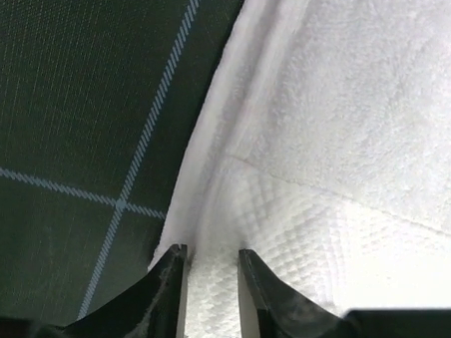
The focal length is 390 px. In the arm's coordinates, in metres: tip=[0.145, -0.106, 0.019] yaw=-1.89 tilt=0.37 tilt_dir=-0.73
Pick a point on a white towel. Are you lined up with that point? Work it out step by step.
White towel: at (362, 153)
Where the gripper would land: (208, 246)
Error right in the image ≈ 0.057 m
Error up in the image ≈ 0.037 m
Image right, in the arm's axes = (cos(yaw), sin(yaw)) = (cos(-1.89), sin(-1.89)) = (-0.314, -0.949)
Image up, in the arm's axes = (-sin(yaw), cos(yaw)) = (0.949, -0.314)
Move = error right · image right + error up · image up = 0.057 · (-0.314, -0.949) + 0.037 · (0.949, -0.314) = (0.017, -0.066) m
New position = tip + move = (0.145, -0.106) + (0.017, -0.066) = (0.162, -0.172) m
Distance to move = √(0.017² + (-0.066)²) = 0.068 m
Lined up (within 0.02 m)? 0.068 ≥ 0.02, so no
